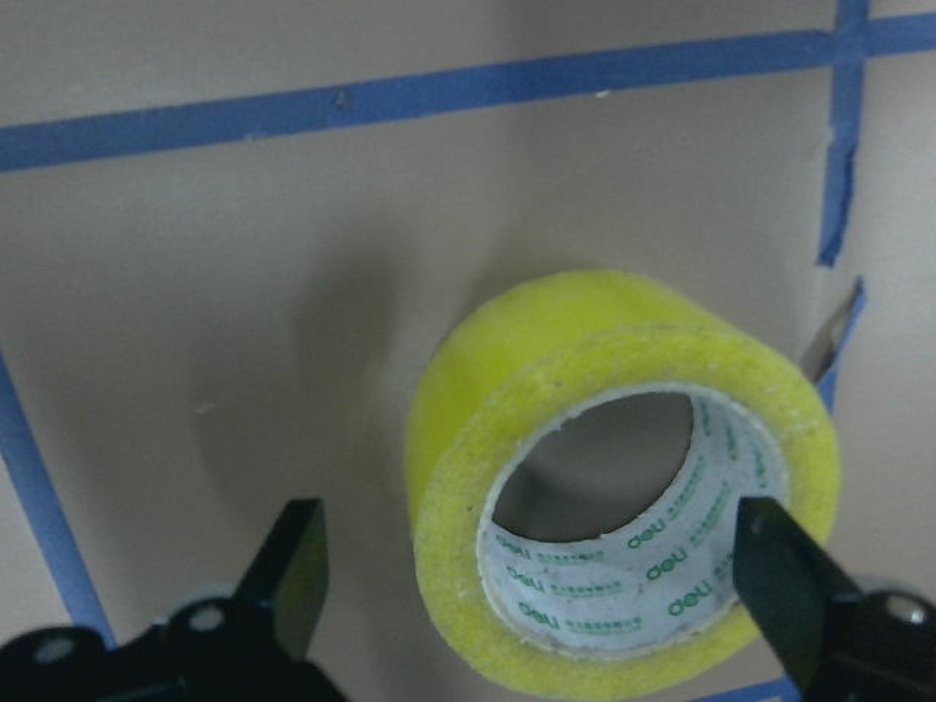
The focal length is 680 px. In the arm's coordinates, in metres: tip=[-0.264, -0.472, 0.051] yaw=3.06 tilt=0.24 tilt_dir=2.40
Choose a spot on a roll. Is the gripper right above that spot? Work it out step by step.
Roll: pixel (616, 614)
Where the gripper would land: (490, 421)
Offset right in the picture ≈ 0.031 m
Offset up in the picture ≈ -0.052 m
Picture right, in the arm's axes = (cos(yaw), sin(yaw)) = (cos(3.06), sin(3.06)) = (-0.997, 0.082)
Picture up, in the arm's axes = (-sin(yaw), cos(yaw)) = (-0.082, -0.997)
Move = offset right · picture right + offset up · picture up = 0.031 · (-0.997, 0.082) + (-0.052) · (-0.082, -0.997) = (-0.027, 0.054) m
Goal = tip + move = (-0.264, -0.472) + (-0.027, 0.054) = (-0.291, -0.418) m
Distance to move = √((-0.027)² + 0.054²) = 0.060 m
Lined up (within 0.02 m)? 0.060 ≥ 0.02, so no
